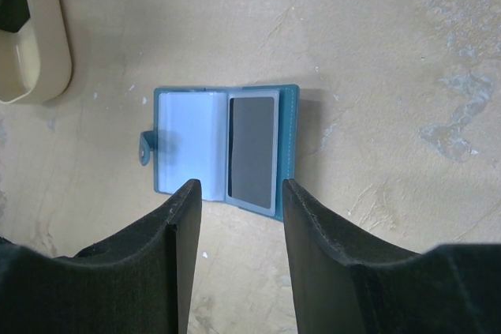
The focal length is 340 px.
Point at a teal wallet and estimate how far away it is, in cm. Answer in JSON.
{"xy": [220, 140], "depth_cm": 30.0}
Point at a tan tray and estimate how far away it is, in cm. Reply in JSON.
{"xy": [25, 55], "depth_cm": 42.2}
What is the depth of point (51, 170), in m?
0.42
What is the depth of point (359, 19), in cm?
25.2
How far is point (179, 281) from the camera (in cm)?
9.6
